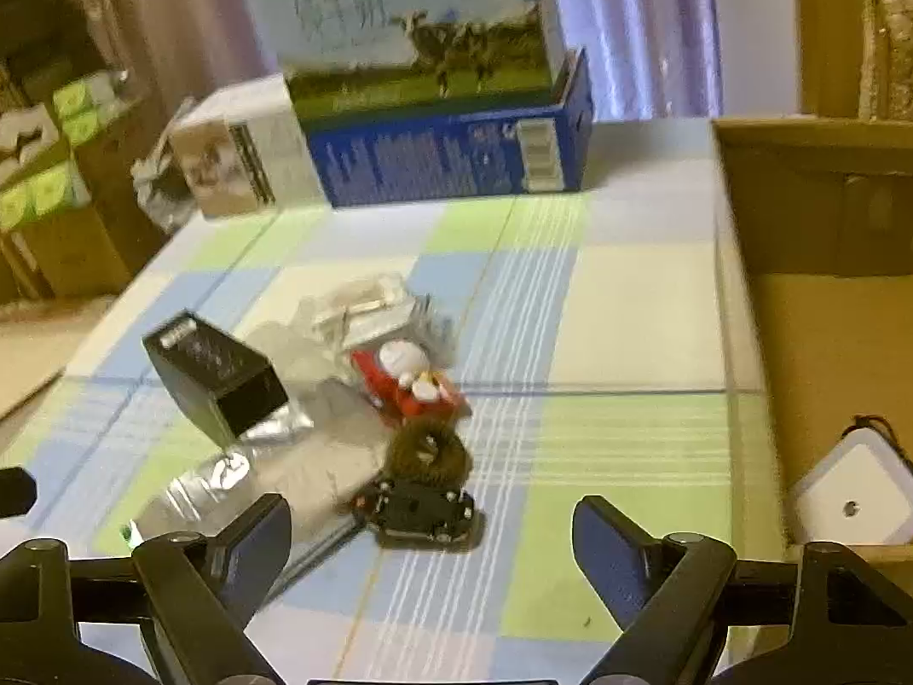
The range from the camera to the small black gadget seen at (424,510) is 34.4 cm.
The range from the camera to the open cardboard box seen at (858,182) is 36.8 cm.
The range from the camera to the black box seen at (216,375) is 38.7 cm.
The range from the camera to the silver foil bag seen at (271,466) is 35.0 cm.
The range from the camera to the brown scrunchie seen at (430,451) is 38.5 cm.
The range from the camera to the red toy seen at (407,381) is 40.5 cm.
